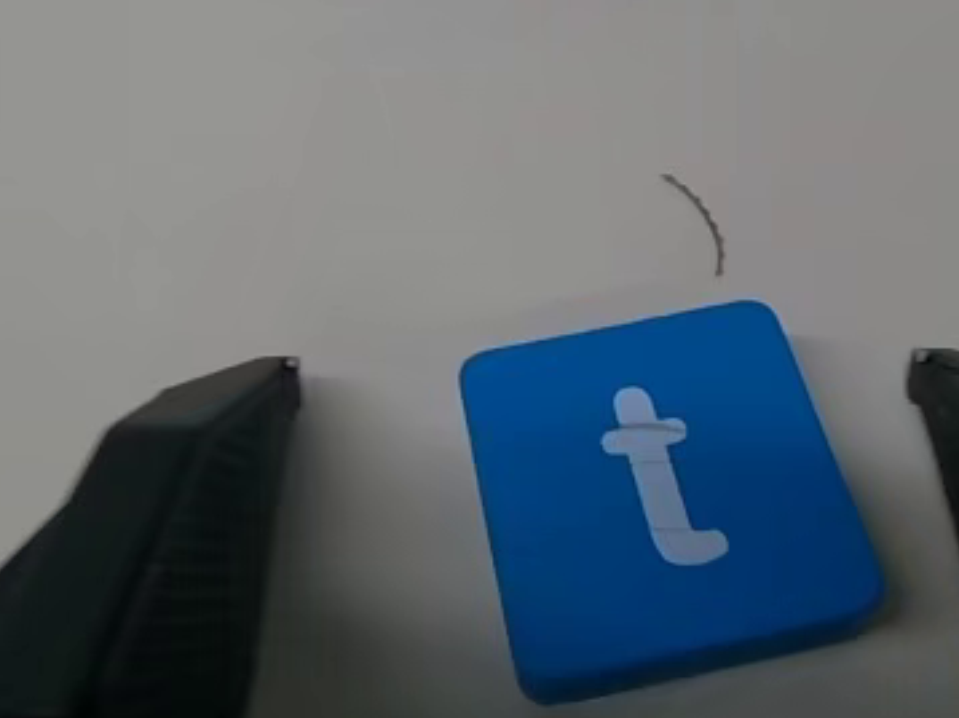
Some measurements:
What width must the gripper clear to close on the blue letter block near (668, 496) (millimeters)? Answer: 33 mm
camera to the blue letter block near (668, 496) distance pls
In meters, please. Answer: 0.099 m
